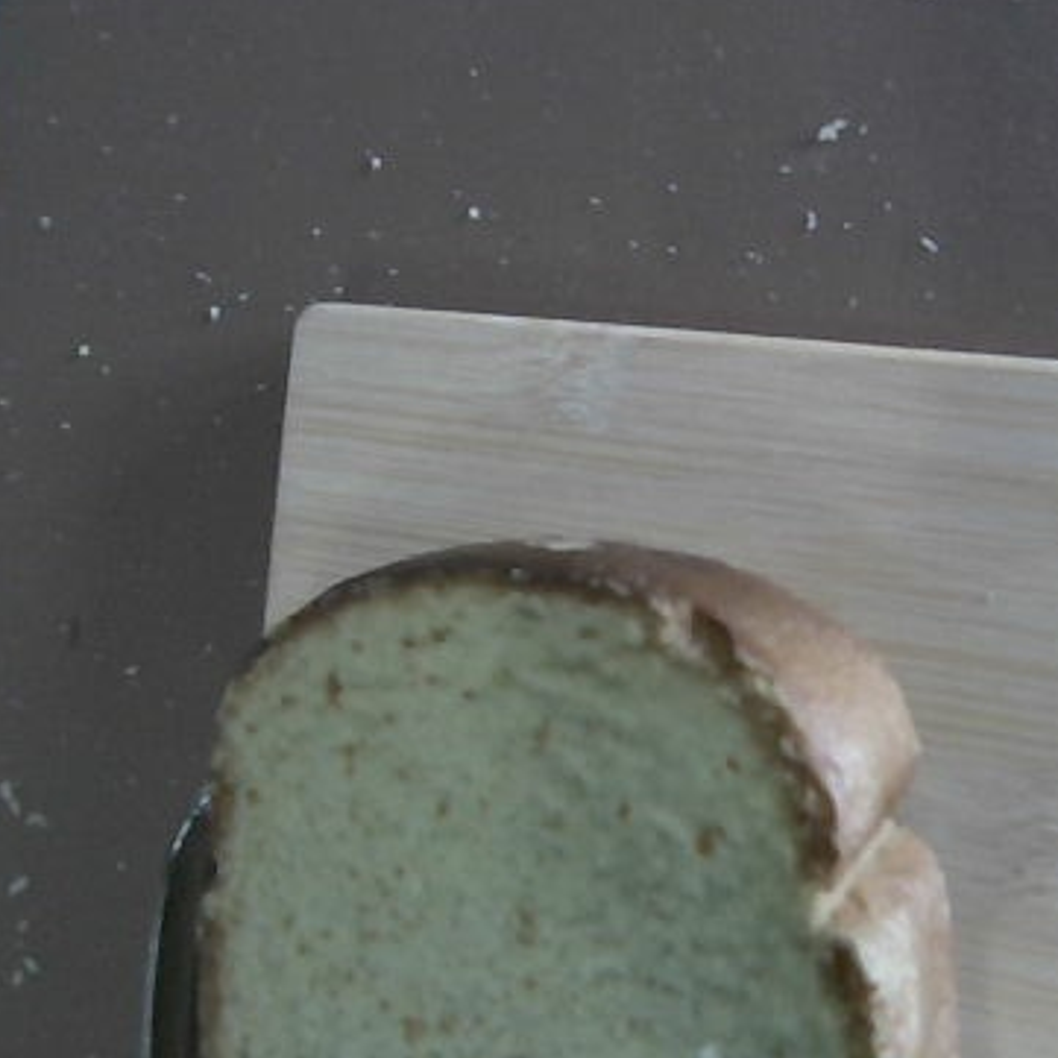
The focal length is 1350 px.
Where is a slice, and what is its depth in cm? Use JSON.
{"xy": [572, 909], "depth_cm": 14.2}
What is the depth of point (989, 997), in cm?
18.7
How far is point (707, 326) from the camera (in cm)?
21.7
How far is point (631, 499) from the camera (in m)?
0.20
